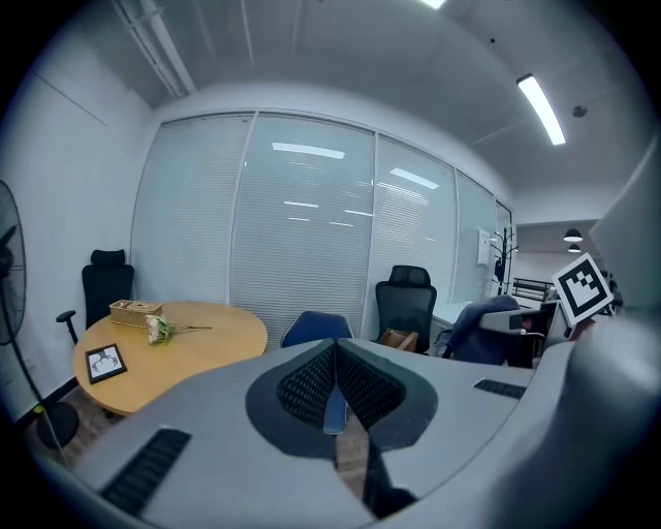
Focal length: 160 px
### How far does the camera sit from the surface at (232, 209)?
About 98 cm.

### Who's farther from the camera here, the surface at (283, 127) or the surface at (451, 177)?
The farther one is the surface at (451, 177).

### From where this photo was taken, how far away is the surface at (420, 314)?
I'd estimate 108 cm.

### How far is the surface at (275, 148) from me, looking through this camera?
101 cm from the camera.

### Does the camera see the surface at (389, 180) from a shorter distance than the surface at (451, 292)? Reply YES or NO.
YES

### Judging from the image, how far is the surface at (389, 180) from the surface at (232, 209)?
roughly 130 cm

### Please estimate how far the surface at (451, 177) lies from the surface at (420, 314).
161 cm or so.

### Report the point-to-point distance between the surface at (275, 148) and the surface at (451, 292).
Straight line: 222 cm.

